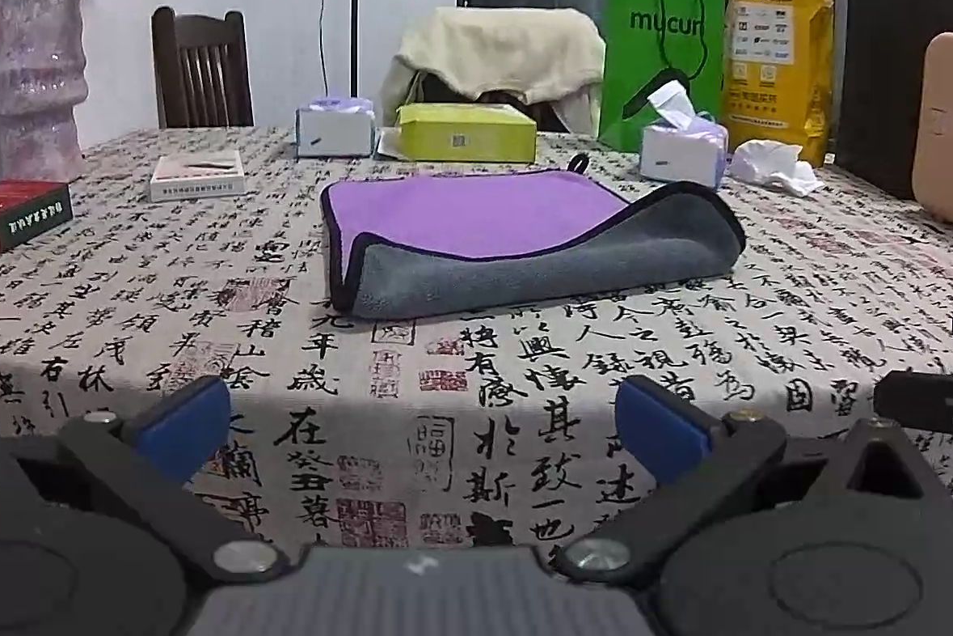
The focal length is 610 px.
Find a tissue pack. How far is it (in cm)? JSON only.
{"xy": [331, 125], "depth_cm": 74.9}
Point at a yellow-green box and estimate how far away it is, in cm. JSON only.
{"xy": [434, 132], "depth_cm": 74.3}
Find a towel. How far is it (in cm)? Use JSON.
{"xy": [533, 56], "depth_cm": 165.6}
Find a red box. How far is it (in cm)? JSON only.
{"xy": [3, 216], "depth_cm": 41.2}
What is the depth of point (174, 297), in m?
0.358
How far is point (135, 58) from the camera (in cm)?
100.1
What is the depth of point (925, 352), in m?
0.273
